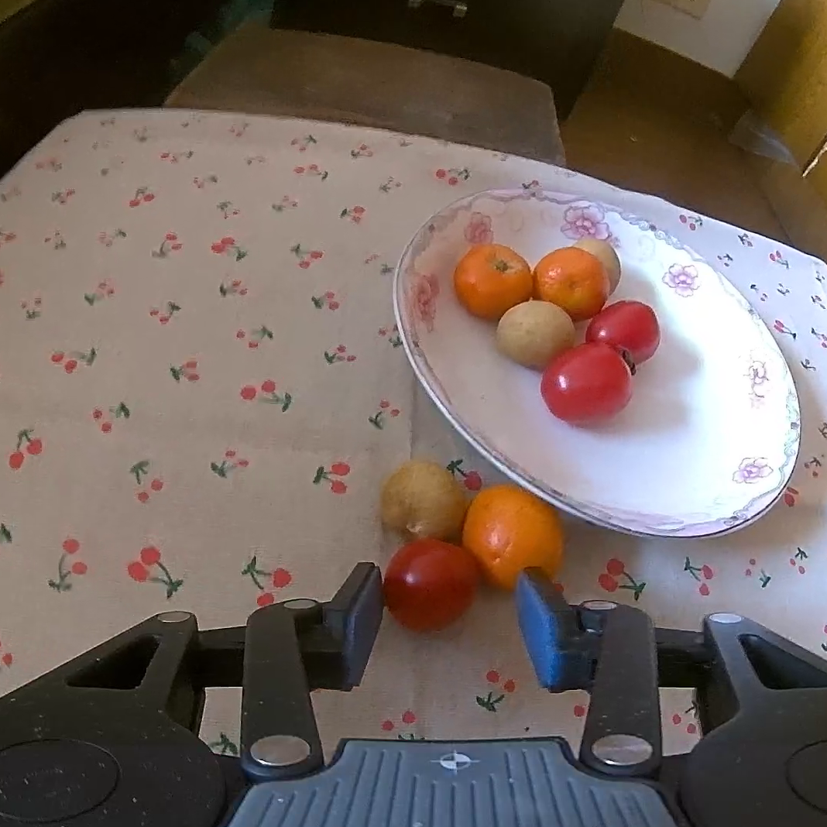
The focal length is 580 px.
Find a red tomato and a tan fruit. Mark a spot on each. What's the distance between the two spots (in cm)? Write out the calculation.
Red tomato: at (430, 583), depth ≈ 15.9 cm
Tan fruit: at (422, 501), depth ≈ 17.7 cm
Offset across the image ≈ 2.2 cm
Depth offset = 17.7 − 15.9 = 1.8 cm
Total distance = √(offset across the image² + depth offset²) = √(2.2² + 1.8²) = 2.8 cm
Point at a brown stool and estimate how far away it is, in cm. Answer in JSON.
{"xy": [372, 97], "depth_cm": 34.3}
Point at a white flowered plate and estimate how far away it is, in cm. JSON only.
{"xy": [712, 464], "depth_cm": 23.0}
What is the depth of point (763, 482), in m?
0.208
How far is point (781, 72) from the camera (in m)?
0.906
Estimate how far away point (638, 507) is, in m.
0.211
